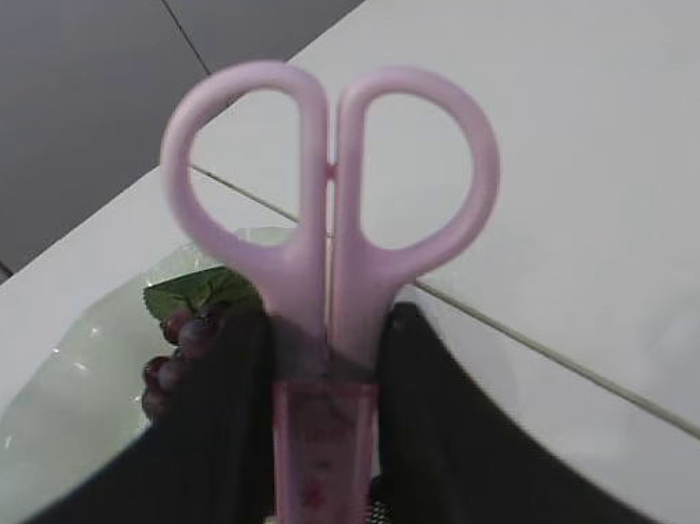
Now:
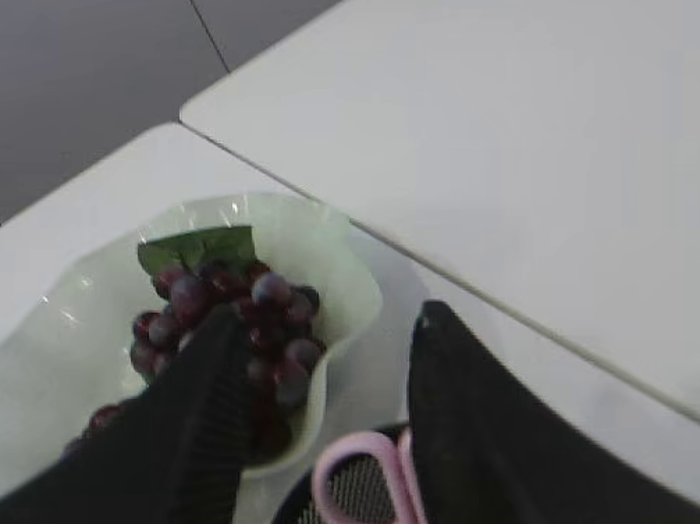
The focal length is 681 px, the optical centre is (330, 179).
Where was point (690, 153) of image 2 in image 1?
[690, 163]
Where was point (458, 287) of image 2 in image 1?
[467, 315]
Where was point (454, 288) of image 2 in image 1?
[462, 316]
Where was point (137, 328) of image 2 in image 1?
[147, 375]
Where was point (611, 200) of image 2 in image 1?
[614, 216]
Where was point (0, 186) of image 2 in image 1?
[8, 235]
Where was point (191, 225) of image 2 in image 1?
[196, 266]
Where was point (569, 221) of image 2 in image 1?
[574, 239]
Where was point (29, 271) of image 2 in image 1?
[39, 321]
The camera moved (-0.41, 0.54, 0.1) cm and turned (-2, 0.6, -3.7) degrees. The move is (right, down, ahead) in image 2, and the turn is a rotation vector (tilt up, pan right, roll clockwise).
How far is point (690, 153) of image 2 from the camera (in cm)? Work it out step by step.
Same point in image 1: (690, 163)
Lens distortion: small
With the camera's turn undone = (690, 163) rotated by (2, -0.6, 3.7) degrees = (682, 162)
Parallax in y = 162 − 153 = 9 px, too small to triangulate
Depth ≈ 39.3 cm
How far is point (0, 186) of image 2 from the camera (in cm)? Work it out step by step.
Same point in image 1: (8, 235)
Lens distortion: small
With the camera's turn undone = (8, 235) rotated by (2, -0.6, 3.7) degrees = (-2, 190)
Parallax in y = 190 − 186 = 4 px, too small to triangulate
Depth ≈ 102.2 cm
